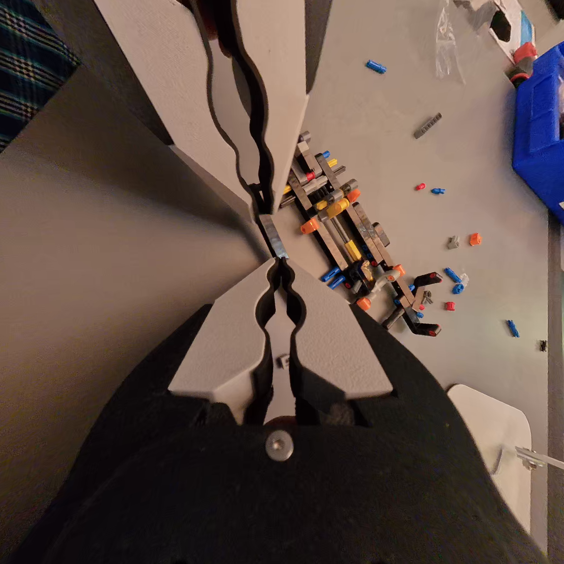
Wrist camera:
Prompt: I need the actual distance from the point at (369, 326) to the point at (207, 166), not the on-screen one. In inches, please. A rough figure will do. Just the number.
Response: 4

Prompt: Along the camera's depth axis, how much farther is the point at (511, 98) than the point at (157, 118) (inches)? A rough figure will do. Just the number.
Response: 12

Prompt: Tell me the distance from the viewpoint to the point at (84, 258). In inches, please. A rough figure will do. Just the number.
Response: 5

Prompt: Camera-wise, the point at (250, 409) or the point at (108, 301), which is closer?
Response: point at (108, 301)

